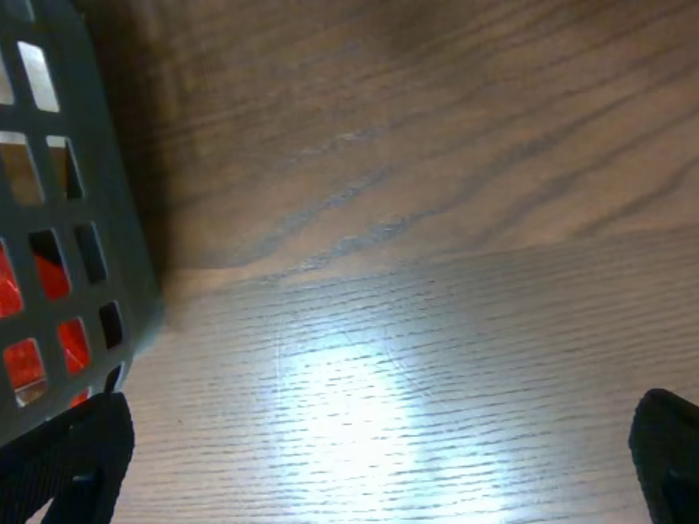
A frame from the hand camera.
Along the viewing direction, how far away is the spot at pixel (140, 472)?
The spot at pixel (140, 472) lies at roughly 29.4 centimeters from the camera.
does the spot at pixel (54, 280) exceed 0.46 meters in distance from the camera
No.
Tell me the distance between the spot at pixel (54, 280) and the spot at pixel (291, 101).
A string stretched from the spot at pixel (54, 280) to the spot at pixel (291, 101) would measure 12.4 centimeters.
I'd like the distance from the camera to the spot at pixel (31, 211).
The depth of the spot at pixel (31, 211) is 17.6 centimeters.
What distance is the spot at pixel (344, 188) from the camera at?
The camera is separated from the spot at pixel (344, 188) by 22.5 centimeters.
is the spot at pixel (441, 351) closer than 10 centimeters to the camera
No.
